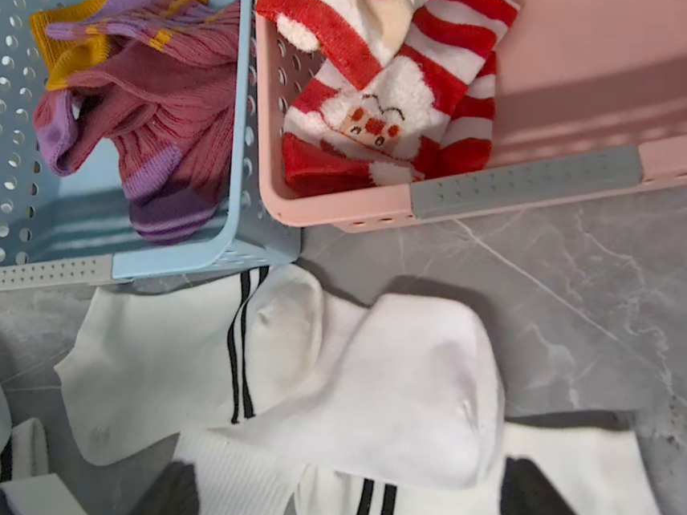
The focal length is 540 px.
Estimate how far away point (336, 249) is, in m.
0.30
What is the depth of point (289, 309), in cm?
28.5
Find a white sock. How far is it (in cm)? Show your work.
Location: (182, 360)
Edges: (175, 292), (217, 425)
Apparent size = √((217 - 175)² + (425 - 292)²) = 139 px
Real size ≈ 7.7 cm
Depth = focal length × real size / apparent size = 540 × 7.7 / 139 = 29.9 cm
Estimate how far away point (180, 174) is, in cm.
34.1
